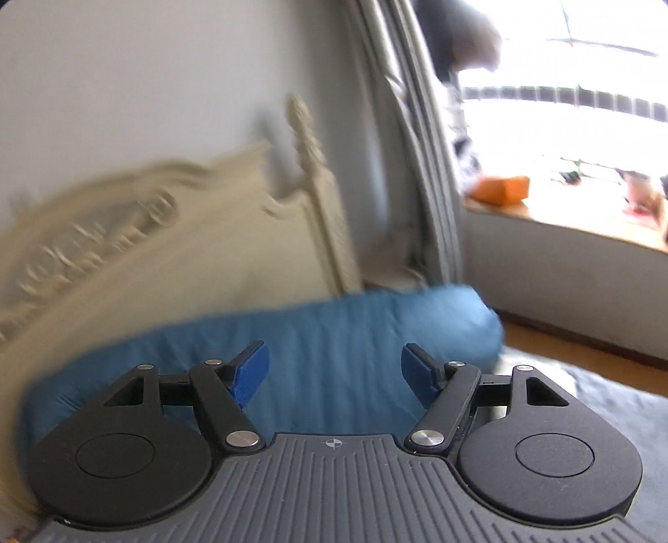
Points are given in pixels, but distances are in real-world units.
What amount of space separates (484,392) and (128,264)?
83.7 cm

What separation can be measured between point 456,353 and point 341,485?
71.6 cm

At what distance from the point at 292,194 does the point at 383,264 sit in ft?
1.89

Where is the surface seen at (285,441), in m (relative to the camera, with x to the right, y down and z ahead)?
(-0.011, 0.038, 0.063)

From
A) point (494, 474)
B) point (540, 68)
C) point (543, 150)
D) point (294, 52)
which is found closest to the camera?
point (494, 474)

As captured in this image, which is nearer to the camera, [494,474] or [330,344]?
[494,474]

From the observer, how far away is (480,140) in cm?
150.8

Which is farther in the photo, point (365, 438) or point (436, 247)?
point (436, 247)

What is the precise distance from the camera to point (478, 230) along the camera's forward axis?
1.35 meters

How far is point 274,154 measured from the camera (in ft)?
3.15

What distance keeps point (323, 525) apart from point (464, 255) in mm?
1582

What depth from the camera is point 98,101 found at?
0.53 m

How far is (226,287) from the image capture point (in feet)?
3.06

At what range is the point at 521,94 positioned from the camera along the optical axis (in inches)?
51.06

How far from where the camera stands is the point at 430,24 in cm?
97.9

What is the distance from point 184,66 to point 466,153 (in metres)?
1.35

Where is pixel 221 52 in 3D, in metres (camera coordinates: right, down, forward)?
(-0.345, -0.673, 0.724)

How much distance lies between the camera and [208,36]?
0.68 m

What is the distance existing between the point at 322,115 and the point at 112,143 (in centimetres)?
72.7

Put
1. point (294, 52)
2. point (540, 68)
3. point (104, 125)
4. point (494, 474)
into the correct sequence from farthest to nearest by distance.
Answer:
point (540, 68) > point (294, 52) > point (104, 125) > point (494, 474)

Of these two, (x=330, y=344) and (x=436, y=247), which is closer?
(x=330, y=344)

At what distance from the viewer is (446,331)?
0.73 metres

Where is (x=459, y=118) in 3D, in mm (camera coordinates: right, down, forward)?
(735, -912, 1567)
